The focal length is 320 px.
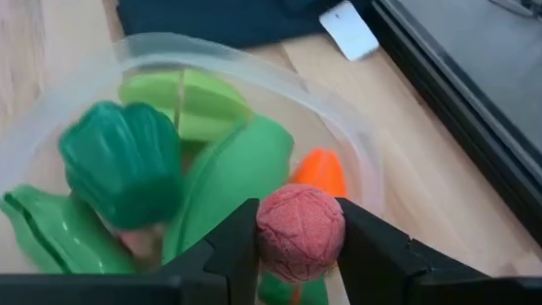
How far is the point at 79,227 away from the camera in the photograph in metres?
0.133

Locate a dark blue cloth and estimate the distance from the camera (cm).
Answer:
(217,8), 26.2 cm

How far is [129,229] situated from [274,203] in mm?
62

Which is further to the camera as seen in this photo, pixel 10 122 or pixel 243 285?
pixel 10 122

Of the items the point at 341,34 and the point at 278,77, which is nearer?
the point at 278,77

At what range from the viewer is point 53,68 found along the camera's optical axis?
21.8 centimetres

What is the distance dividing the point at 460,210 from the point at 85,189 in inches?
8.83

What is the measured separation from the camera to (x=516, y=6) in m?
2.178

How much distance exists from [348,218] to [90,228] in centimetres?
11.1

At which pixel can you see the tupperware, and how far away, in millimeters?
(368,169), 220 millimeters

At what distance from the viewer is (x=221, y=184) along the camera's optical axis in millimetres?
134

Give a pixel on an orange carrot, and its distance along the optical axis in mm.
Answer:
(319, 171), 167 mm

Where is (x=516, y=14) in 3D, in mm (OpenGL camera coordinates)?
(1629, 918, -2115)

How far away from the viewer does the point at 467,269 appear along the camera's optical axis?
0.062 meters

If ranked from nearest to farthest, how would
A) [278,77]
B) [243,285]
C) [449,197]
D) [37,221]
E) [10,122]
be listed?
1. [243,285]
2. [37,221]
3. [10,122]
4. [449,197]
5. [278,77]

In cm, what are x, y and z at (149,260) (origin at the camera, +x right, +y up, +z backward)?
(-5.5, -4.9, -14.1)

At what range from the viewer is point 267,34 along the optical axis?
0.263 m

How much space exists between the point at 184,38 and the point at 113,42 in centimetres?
6.0

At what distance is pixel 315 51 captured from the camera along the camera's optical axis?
0.277 m

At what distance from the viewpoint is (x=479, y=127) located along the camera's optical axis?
0.786 ft
